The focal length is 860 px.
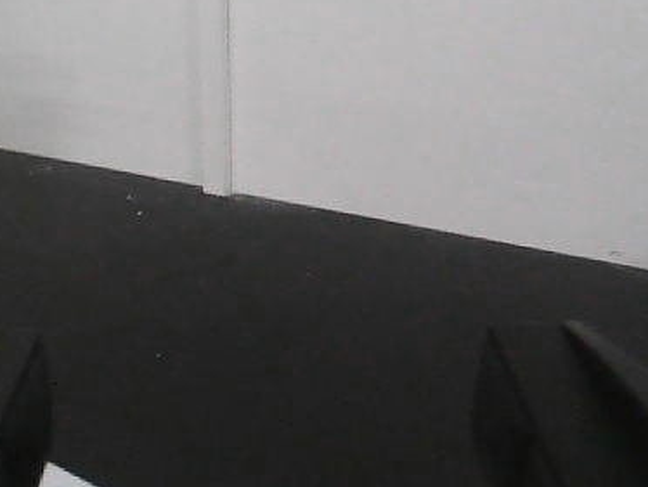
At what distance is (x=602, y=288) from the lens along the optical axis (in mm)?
672

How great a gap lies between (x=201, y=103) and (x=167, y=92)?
0.137 feet

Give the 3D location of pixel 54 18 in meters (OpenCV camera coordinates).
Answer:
(-0.273, -0.228, 0.837)

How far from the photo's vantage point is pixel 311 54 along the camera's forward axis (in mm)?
744

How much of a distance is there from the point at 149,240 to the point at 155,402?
0.235 metres

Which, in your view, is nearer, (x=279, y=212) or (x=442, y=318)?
(x=442, y=318)

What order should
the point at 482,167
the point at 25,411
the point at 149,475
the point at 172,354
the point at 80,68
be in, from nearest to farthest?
the point at 25,411, the point at 149,475, the point at 172,354, the point at 482,167, the point at 80,68

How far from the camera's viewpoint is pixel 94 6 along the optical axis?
0.812 meters

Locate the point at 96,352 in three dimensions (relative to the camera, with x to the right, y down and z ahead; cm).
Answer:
(-15.0, 7.2, 56.7)

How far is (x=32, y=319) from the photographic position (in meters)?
0.617

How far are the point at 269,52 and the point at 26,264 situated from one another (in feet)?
0.917

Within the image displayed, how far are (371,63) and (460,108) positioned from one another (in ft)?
0.276

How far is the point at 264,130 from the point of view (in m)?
0.793

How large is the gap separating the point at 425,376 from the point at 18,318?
289 mm

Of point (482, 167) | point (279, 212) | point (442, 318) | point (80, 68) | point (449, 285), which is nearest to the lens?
point (442, 318)

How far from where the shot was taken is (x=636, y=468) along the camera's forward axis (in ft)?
0.305

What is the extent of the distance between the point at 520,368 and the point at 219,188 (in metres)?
0.734

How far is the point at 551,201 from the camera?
2.339ft

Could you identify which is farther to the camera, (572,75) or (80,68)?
(80,68)

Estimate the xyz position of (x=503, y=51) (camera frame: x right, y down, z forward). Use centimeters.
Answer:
(14.2, -15.3, 67.8)

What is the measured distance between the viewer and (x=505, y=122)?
2.299ft

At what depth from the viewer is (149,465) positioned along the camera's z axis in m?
0.471

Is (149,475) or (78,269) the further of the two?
(78,269)
